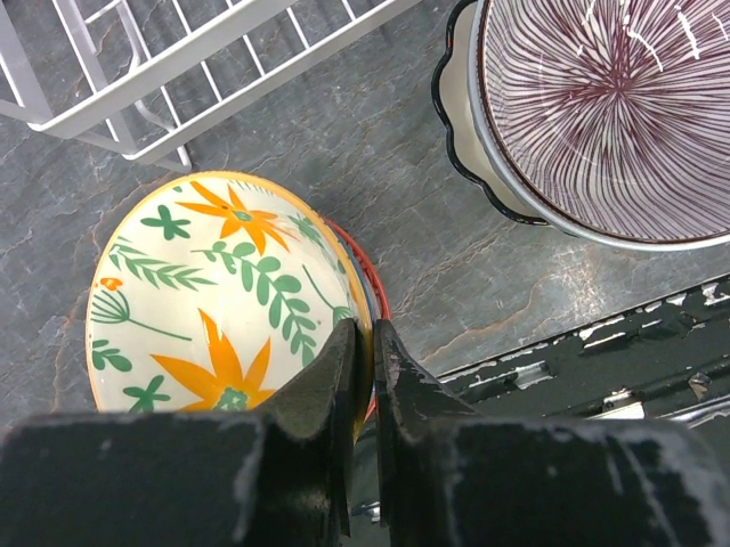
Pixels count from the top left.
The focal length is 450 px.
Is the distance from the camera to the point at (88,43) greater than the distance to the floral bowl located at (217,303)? yes
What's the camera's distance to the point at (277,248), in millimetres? Roughly 180 mm from the viewpoint.
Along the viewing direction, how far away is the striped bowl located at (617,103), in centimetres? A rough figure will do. Estimated at 17 cm.
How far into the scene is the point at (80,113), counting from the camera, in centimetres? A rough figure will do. Approximately 17 cm.
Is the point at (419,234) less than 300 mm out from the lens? yes
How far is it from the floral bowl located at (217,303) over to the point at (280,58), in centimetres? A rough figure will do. 16 cm
